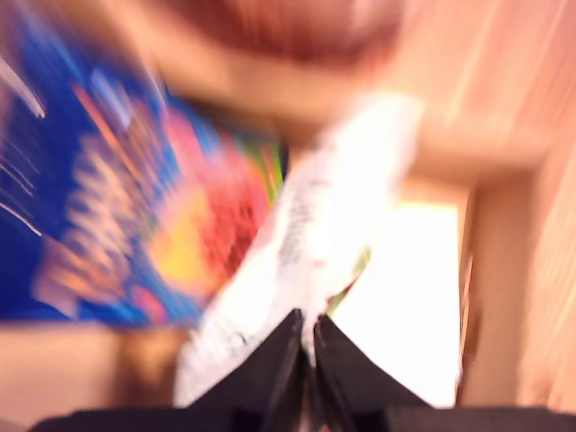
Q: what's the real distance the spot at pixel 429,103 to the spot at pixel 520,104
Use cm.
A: 7.4 cm
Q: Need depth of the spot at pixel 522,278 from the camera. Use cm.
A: 32.3 cm
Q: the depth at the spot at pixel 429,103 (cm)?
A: 34.4 cm
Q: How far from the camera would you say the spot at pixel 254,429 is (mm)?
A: 68 mm
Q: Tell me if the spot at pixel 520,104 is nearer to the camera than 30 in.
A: Yes
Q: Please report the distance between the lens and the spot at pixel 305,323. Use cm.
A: 11.6 cm
